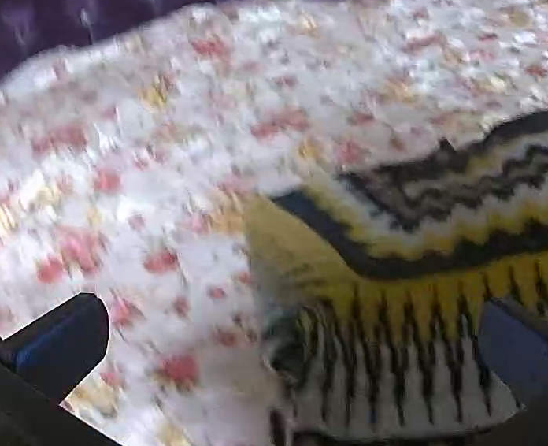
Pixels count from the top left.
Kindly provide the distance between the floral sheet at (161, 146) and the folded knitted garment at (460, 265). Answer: 310 millimeters
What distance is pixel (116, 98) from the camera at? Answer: 605 millimeters
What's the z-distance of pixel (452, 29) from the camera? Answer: 613 millimeters
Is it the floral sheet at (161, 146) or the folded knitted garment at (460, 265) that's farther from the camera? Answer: the floral sheet
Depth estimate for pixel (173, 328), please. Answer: 331 millimeters
